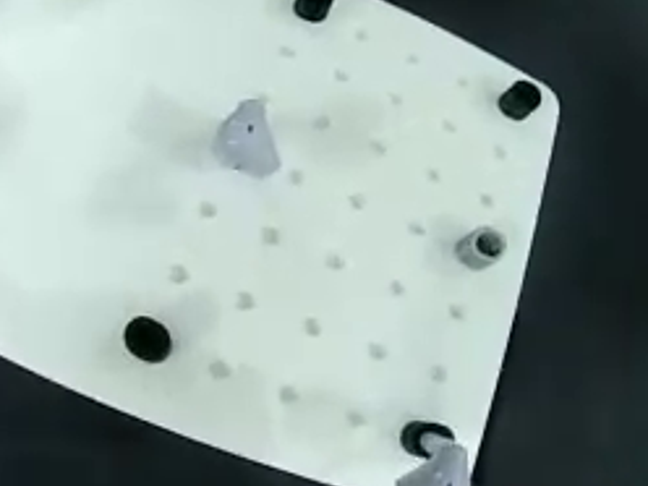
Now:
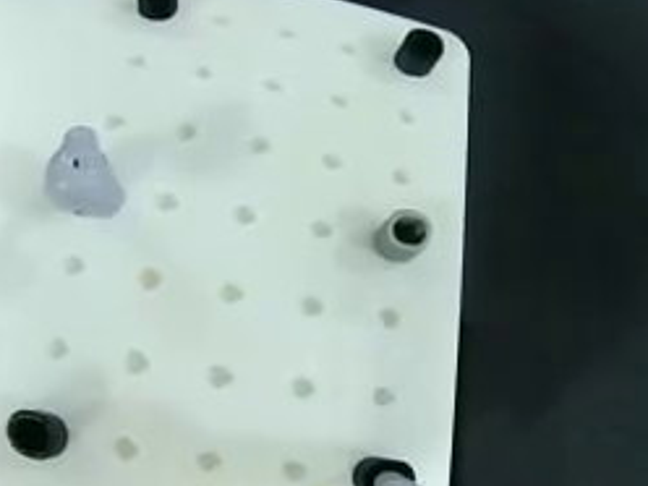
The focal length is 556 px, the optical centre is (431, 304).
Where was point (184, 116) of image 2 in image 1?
[320, 108]
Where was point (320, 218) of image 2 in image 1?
[416, 219]
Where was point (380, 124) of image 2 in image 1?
[478, 152]
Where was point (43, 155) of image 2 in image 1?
[202, 111]
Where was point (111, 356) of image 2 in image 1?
[224, 291]
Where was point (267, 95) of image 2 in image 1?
[389, 105]
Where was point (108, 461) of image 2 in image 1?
[202, 377]
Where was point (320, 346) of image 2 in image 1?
[399, 320]
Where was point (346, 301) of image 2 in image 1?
[424, 290]
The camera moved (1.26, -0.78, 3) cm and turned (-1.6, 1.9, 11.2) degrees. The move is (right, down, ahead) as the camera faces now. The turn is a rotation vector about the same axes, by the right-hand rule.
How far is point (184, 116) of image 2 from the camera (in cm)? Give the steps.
Match in image 1: (320, 108)
Lens distortion: too large to triangulate
Estimated depth ≈ 13.0 cm
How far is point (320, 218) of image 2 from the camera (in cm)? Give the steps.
Match in image 1: (416, 219)
Lens distortion: small
Without the rotation = (416, 219) rotated by (1.6, -1.9, -11.2) degrees = (380, 209)
Disparity in x = 380 - 320 = 60 px
Pixels from centre = 380 - 431 = -51 px
Depth = (focal length * move right - pixels from centre * move ahead) / disparity = (556 * 1.26 - (-51) * 3) / 60 = (700.56 - (-153)) / 60 = 853.56 / 60 = 14.2 cm
